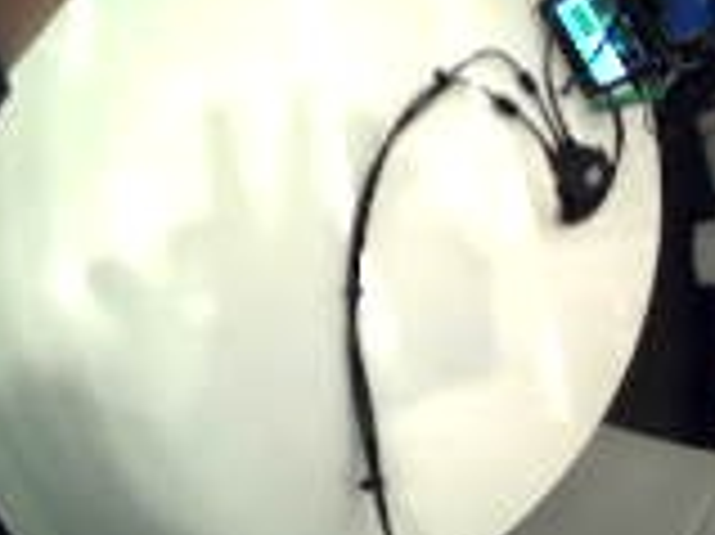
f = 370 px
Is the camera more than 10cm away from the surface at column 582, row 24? Yep
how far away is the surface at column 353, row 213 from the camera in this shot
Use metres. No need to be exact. 0.22m
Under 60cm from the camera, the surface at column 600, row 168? Yep
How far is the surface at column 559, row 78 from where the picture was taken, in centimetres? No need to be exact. 30cm
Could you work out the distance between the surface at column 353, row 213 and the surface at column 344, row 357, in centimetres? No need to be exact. 9cm
